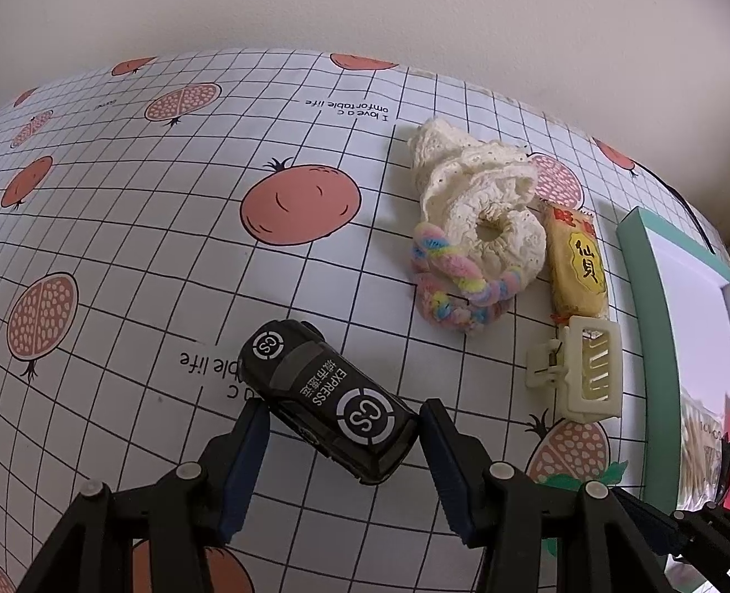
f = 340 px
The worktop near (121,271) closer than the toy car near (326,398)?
no
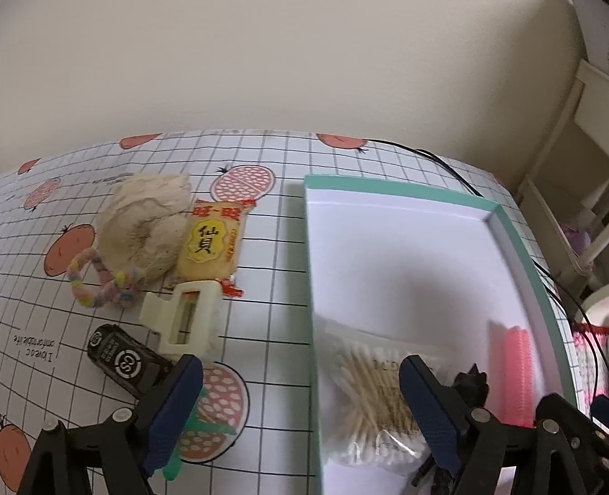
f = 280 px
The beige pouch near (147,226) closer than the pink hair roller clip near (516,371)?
no
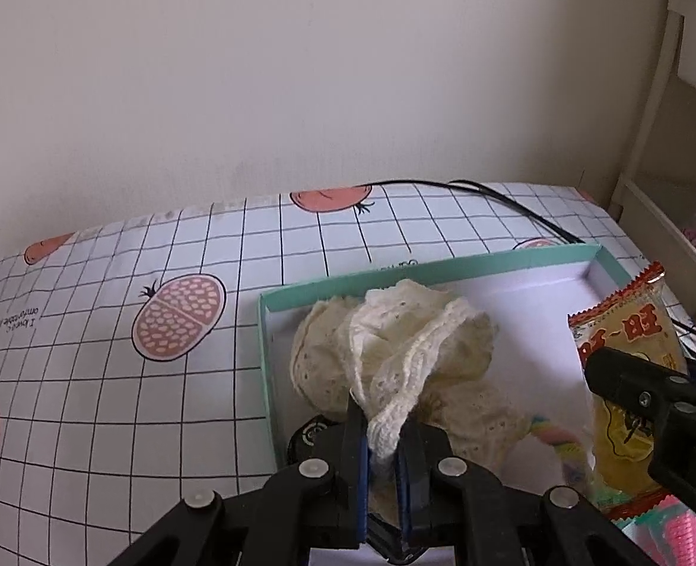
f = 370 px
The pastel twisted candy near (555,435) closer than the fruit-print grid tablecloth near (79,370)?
yes
